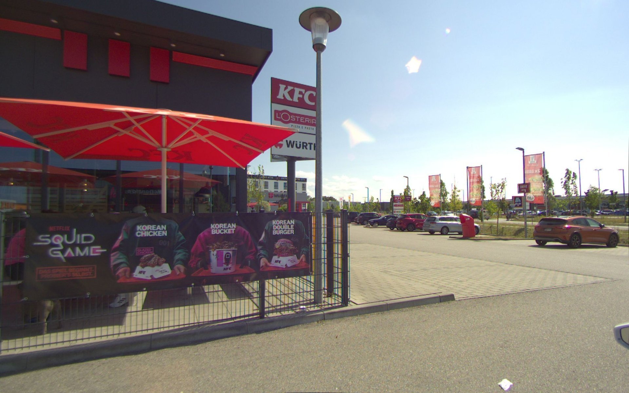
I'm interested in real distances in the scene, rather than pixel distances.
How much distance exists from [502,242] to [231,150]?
14572 millimetres

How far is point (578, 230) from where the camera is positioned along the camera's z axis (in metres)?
15.5

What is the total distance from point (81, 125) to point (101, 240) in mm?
3400

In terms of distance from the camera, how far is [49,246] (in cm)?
309

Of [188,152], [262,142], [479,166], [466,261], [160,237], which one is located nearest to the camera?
[160,237]

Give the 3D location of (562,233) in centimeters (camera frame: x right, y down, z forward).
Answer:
(1158, 156, 1523)

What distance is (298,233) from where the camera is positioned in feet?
13.6

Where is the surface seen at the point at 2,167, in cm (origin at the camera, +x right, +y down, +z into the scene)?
(-959, -93, 982)

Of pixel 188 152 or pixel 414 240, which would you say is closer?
pixel 188 152

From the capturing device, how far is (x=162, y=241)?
11.5 feet

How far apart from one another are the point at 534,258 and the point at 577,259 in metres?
1.17

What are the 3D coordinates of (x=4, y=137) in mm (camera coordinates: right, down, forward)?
(-5945, -1126, 6140)

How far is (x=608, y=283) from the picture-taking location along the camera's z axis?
646 cm

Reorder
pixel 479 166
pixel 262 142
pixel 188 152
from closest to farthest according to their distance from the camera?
1. pixel 262 142
2. pixel 188 152
3. pixel 479 166

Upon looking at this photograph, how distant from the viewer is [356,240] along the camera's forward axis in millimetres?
16239

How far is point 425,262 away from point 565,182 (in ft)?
69.0

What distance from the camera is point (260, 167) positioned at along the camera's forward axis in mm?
29592

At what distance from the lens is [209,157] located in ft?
26.7

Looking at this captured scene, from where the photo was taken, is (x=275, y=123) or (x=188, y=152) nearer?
(x=275, y=123)

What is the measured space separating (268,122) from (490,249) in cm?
1122

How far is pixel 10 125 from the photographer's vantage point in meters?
4.84

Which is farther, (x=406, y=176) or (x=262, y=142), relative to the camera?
(x=406, y=176)

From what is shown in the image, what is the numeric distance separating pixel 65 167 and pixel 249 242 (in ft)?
35.1
